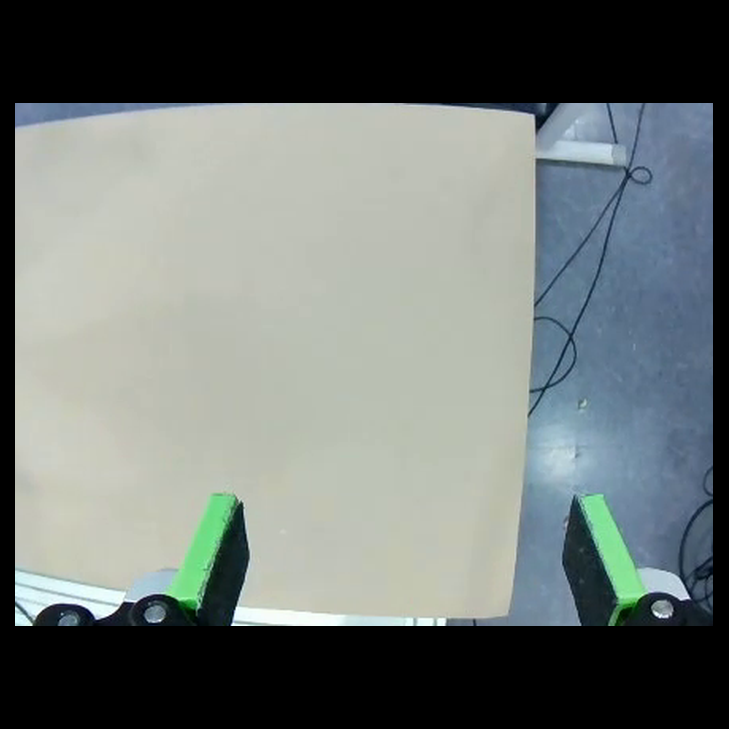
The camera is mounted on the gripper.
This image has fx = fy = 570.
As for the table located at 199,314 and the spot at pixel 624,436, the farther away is the spot at pixel 624,436.
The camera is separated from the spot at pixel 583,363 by 149.1 centimetres.
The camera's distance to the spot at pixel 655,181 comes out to 144.7 centimetres.
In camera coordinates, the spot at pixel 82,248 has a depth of 63.7 centimetres.
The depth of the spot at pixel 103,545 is 66.0 centimetres.
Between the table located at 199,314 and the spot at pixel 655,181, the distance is 138.4 centimetres.
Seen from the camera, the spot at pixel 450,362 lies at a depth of 62.5 centimetres.
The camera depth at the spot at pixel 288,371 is 63.4 centimetres.
